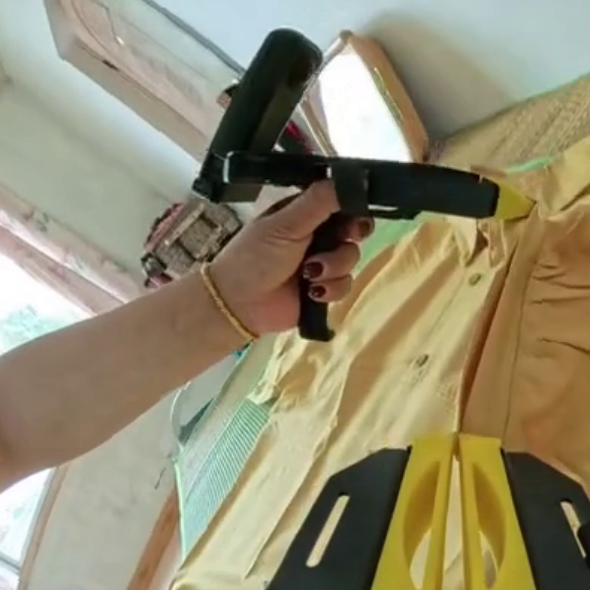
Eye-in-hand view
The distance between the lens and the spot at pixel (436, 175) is 23.2 cm.
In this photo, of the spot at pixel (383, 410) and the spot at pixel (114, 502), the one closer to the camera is the spot at pixel (383, 410).
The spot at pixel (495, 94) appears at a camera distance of 70.8 cm.
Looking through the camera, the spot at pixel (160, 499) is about 286.6 cm away.
